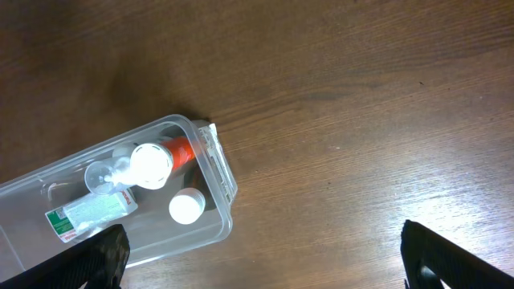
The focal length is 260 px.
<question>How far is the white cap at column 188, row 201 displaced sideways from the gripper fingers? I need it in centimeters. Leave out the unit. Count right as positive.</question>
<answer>-6.2</answer>
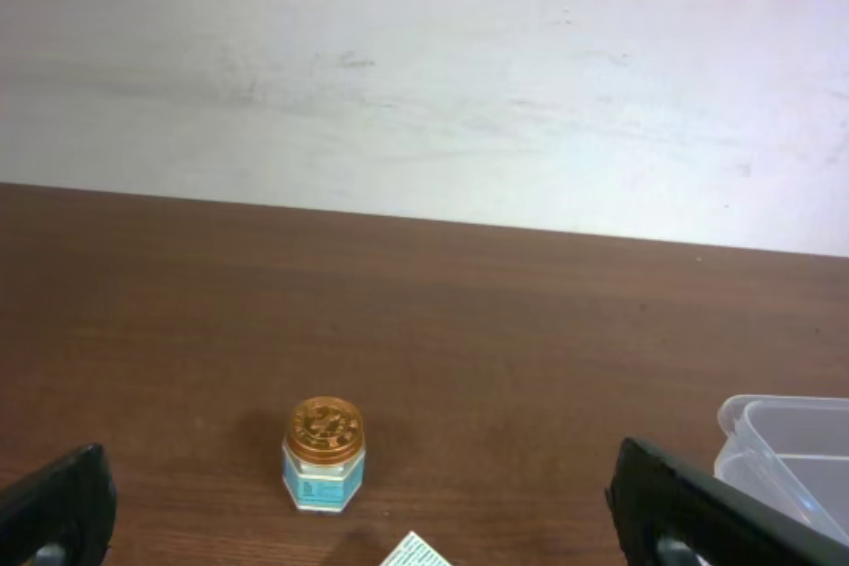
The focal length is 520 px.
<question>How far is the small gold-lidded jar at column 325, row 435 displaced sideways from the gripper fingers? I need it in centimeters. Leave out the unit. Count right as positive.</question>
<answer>-2.1</answer>
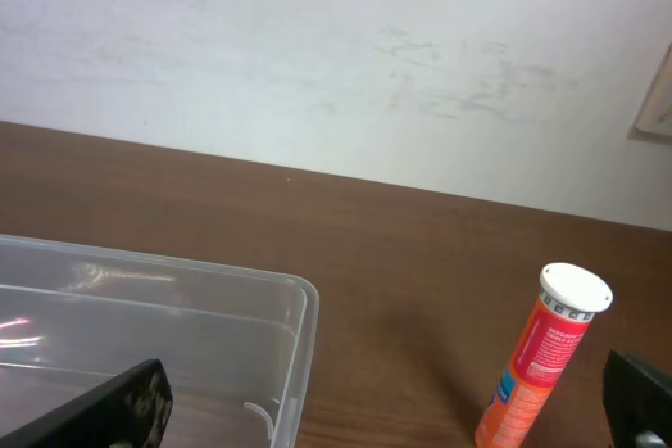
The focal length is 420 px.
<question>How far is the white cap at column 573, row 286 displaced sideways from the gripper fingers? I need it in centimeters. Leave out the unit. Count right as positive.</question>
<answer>10.1</answer>
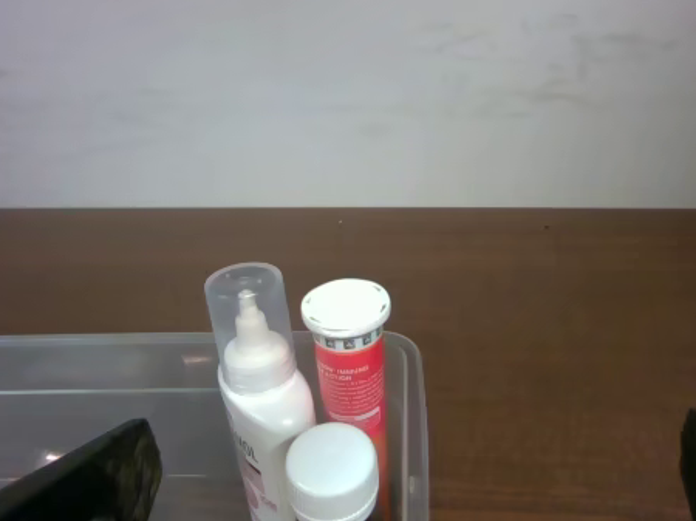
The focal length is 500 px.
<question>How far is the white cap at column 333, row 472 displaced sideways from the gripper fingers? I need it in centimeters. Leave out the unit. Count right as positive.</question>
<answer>-2.1</answer>
